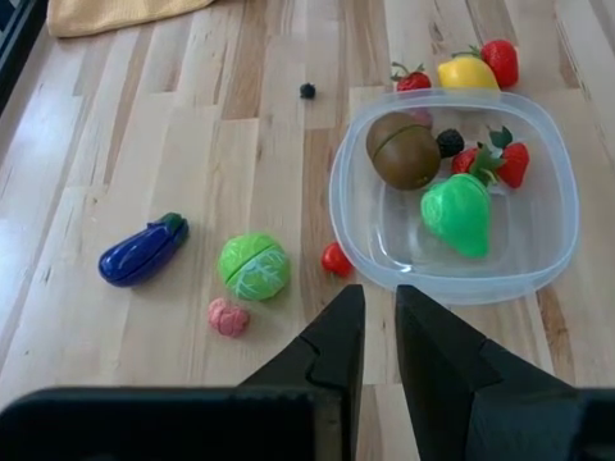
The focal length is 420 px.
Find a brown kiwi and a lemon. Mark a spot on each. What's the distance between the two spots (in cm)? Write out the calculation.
Brown kiwi: at (402, 151), depth ≈ 32.4 cm
Lemon: at (468, 73), depth ≈ 36.6 cm
Offset in the image plane ≈ 10.1 cm
Depth offset = 36.6 - 32.4 = 4.2 cm
Distance = √(offset in the image plane² + depth offset²) = √(10.1² + 4.2²) = 10.9 cm
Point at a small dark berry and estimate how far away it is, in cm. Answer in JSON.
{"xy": [308, 91], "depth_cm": 39.7}
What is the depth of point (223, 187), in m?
0.363
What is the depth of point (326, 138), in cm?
37.8
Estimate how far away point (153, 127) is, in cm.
39.9
